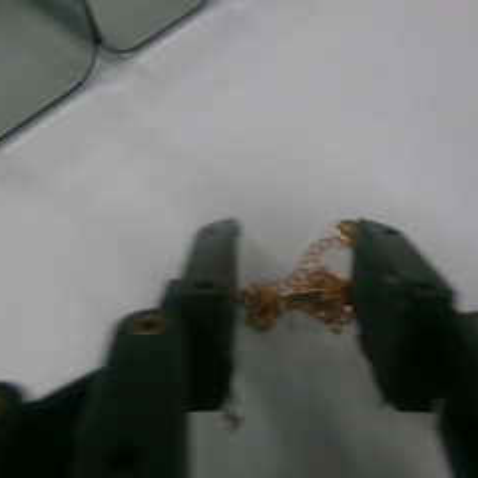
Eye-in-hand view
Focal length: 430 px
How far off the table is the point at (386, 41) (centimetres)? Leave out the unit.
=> 0.0
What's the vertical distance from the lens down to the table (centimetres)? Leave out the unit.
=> 10.8
